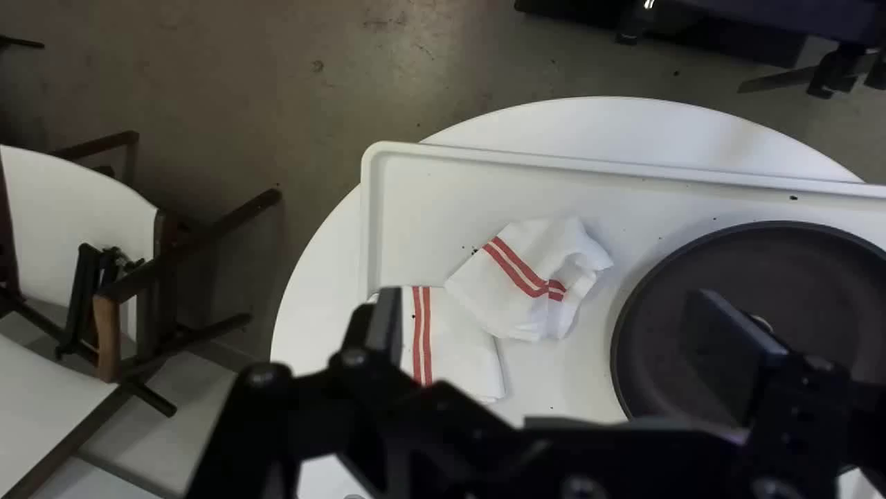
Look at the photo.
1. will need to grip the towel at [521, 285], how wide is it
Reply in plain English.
roughly 16.9cm
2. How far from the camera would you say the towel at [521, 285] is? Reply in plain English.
Approximately 59.8cm.
